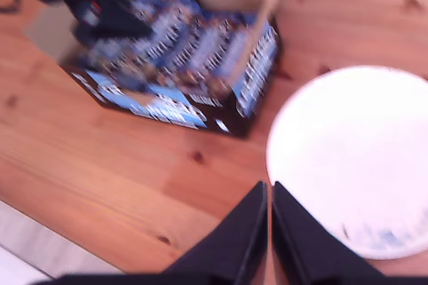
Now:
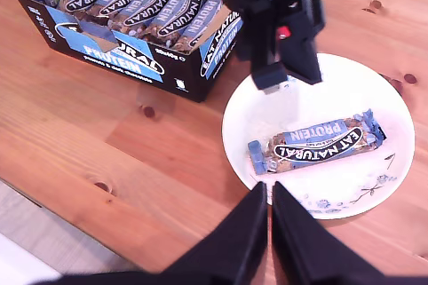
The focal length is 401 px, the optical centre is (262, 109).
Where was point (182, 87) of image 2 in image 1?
[223, 127]
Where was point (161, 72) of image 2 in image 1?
[201, 116]
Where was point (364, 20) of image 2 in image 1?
[400, 21]
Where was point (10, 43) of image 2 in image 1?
[66, 110]
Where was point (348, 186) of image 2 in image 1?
[413, 213]
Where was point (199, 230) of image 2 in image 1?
hidden
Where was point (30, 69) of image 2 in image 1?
[86, 132]
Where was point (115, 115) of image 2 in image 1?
[168, 165]
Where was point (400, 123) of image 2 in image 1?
out of view
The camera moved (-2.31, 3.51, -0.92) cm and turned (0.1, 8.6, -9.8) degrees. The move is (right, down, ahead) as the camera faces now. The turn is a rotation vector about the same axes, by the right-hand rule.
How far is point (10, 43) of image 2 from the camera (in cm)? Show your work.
Match in image 1: (66, 110)
Lens distortion: small
With the camera's turn undone = (66, 110) rotated by (-0.1, -8.6, 9.8) degrees = (-12, 69)
Shift in y = 69 − 43 = 26 px
Pixels from centre = 69 − 109 = -40 px
Depth = (focal length × move down − pixels from centre × move ahead) ÷ shift = (401 × 3.51 − (-40) × (-0.92)) ÷ 26 = (1407.51 − 36.8) ÷ 26 = 1370.71 ÷ 26 = 52.7 cm
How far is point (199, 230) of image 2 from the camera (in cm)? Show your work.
Match in image 1: hidden, so can't triangulate
Estimated depth ≈ 39.3 cm
